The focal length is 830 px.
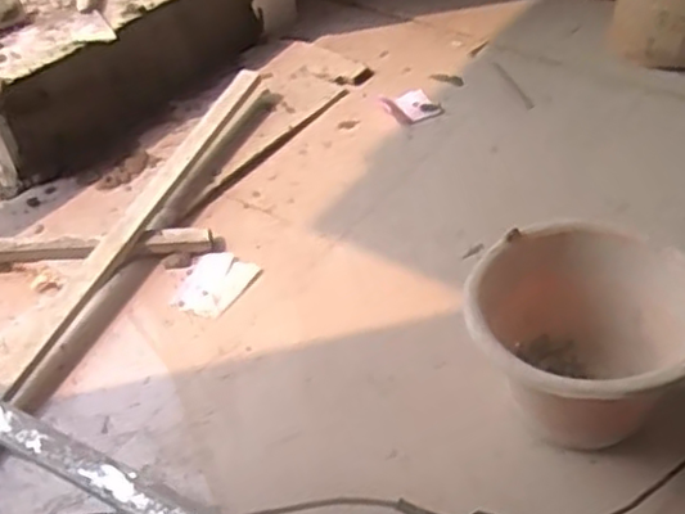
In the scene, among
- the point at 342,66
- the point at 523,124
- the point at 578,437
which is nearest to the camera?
the point at 578,437

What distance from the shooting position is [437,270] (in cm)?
113.5

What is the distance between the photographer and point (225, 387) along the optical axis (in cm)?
100.5

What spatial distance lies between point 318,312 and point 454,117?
1.554ft

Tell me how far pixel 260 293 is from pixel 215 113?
374mm

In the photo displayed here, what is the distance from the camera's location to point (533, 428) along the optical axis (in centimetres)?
90.5

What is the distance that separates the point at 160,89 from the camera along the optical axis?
4.746 feet

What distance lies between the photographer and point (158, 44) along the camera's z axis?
1.409 metres

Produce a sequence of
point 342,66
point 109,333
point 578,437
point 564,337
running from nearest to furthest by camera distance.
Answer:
point 578,437, point 564,337, point 109,333, point 342,66

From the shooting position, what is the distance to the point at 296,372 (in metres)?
1.008

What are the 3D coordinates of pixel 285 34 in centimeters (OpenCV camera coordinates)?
(-10.7, -42.5, 160.4)

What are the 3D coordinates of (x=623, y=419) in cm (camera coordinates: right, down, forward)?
(29.1, 16.8, 85.1)

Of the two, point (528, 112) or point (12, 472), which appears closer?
point (12, 472)

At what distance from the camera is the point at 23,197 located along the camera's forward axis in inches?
50.15

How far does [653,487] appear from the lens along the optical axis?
0.836 metres

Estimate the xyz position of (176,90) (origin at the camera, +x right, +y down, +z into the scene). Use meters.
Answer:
(-0.291, -0.293, 1.486)

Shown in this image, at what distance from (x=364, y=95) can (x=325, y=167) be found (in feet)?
0.662

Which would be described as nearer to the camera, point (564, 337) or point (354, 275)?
point (564, 337)

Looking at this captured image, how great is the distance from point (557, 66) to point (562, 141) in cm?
20.8

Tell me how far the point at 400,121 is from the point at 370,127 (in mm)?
50

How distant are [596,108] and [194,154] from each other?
0.648 meters

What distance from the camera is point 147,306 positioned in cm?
110.0

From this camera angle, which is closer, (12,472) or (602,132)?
(12,472)
